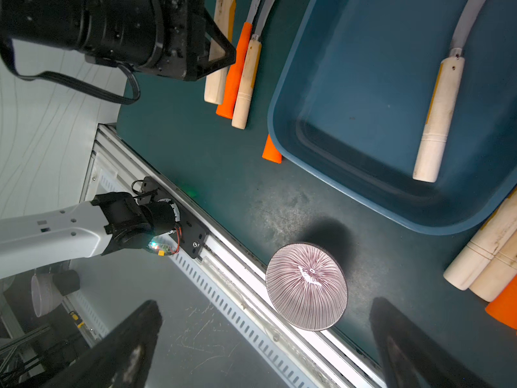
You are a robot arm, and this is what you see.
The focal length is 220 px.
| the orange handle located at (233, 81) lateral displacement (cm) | 4.5 left |
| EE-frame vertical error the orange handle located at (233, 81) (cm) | 7.8 up |
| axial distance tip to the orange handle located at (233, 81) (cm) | 32.8 |
